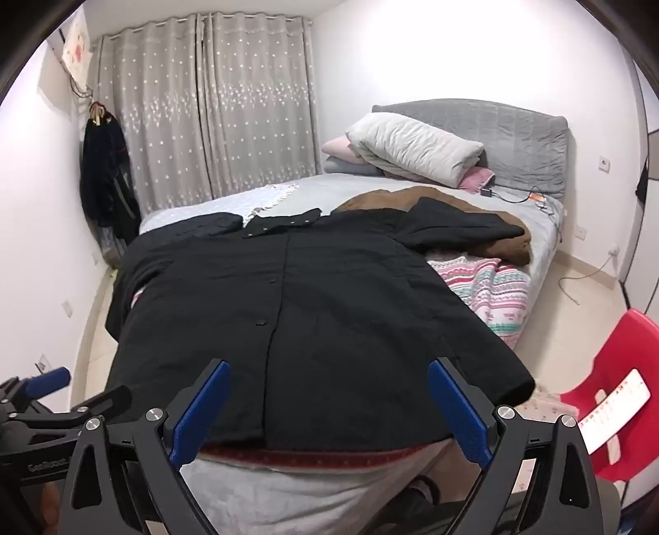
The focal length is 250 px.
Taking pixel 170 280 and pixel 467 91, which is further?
pixel 467 91

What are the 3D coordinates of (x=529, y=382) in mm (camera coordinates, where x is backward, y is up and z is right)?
(-161, -85, 179)

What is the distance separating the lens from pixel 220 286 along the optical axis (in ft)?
1.324

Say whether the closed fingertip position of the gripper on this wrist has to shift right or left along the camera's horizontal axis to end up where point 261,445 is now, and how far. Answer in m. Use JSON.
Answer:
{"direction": "left", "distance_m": 0.058}

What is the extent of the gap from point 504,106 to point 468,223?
1.465m

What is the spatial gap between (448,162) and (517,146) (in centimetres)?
58.6

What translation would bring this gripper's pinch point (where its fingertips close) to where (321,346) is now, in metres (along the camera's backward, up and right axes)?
(-0.148, -0.029, -0.010)

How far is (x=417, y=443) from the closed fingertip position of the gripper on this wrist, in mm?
130

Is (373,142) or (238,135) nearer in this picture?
(373,142)

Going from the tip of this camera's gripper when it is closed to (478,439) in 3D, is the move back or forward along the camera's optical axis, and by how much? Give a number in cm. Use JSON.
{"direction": "back", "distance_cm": 6.9}

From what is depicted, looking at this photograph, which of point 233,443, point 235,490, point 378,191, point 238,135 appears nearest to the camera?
point 235,490

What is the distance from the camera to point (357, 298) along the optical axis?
1.156ft

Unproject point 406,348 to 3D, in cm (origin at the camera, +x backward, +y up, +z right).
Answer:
(-26.7, -6.8, 8.6)

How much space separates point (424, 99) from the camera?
1532mm

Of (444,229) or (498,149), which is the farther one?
(498,149)

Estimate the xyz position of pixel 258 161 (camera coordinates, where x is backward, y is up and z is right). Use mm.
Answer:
(-2209, 1253, -708)

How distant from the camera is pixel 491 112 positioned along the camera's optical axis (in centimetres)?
115.3

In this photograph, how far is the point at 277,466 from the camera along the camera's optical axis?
0.161 meters

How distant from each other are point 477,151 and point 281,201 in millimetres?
1272

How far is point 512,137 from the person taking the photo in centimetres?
110.9

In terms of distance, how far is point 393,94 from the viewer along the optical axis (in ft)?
5.535

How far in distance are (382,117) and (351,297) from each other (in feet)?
5.420

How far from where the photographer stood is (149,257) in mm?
488

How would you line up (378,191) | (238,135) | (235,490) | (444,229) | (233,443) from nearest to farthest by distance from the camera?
(235,490)
(233,443)
(444,229)
(378,191)
(238,135)

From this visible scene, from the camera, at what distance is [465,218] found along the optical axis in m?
0.548

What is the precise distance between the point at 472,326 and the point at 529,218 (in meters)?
0.893

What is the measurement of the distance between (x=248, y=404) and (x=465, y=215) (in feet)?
2.083
